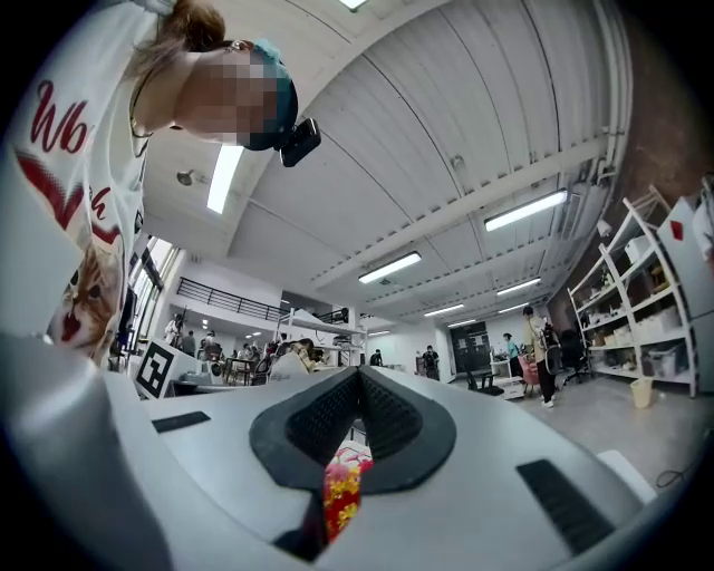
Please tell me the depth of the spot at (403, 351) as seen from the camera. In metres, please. About 4.82 metres.
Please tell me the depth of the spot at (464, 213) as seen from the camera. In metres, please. About 1.92 metres.
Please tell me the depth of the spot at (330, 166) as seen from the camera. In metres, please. About 1.62 metres.
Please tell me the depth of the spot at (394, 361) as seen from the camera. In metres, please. About 4.81 metres.
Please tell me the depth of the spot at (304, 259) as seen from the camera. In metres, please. About 3.22 metres.
